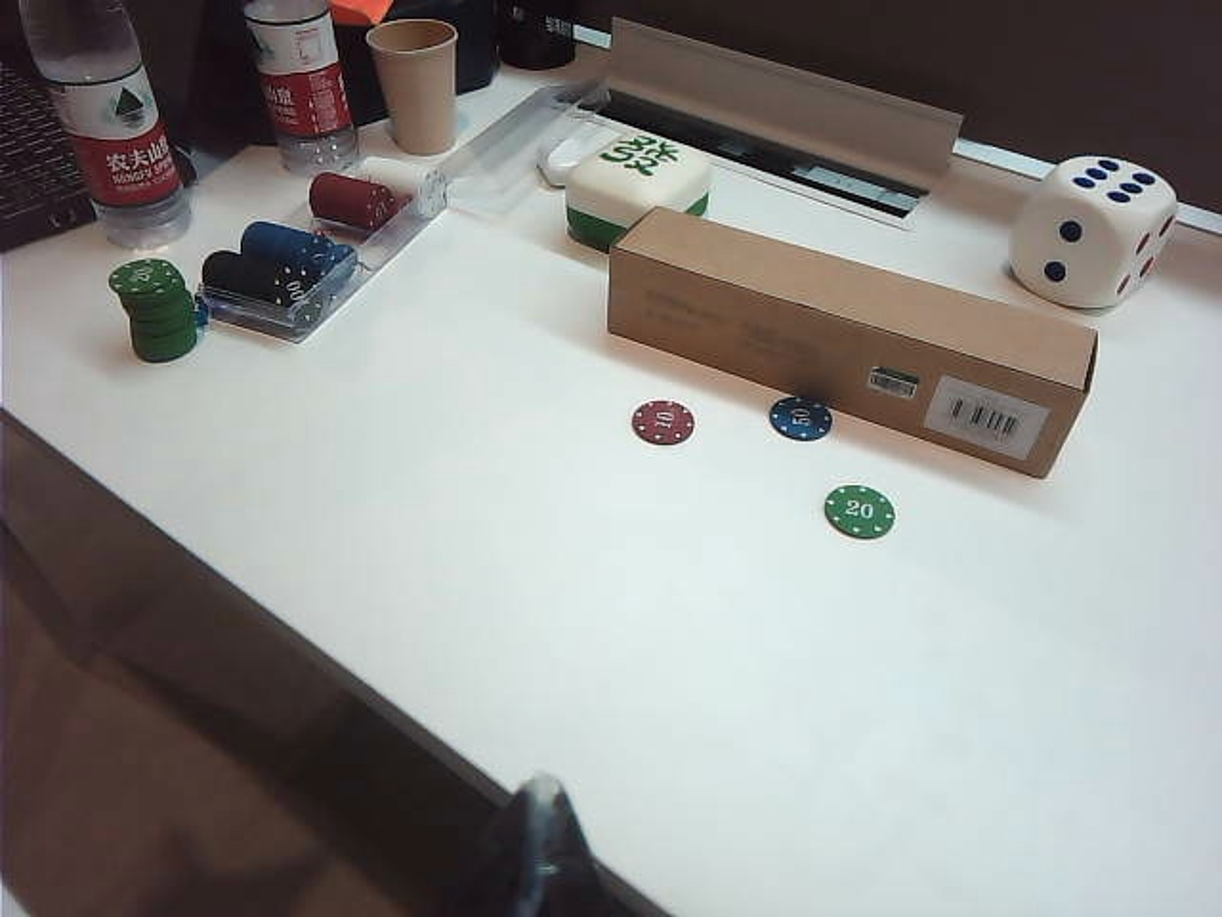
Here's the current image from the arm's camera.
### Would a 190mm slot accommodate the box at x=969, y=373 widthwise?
yes

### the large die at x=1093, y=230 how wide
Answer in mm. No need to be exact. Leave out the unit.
99

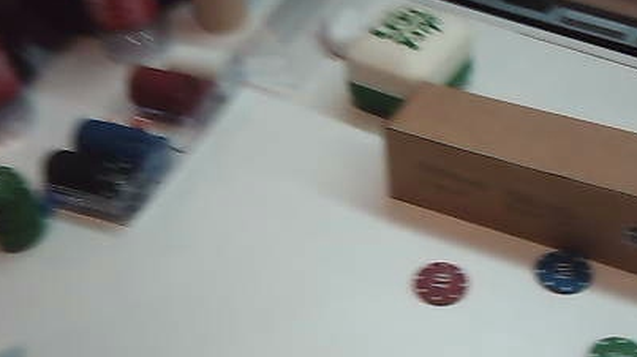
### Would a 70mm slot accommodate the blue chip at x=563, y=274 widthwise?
yes

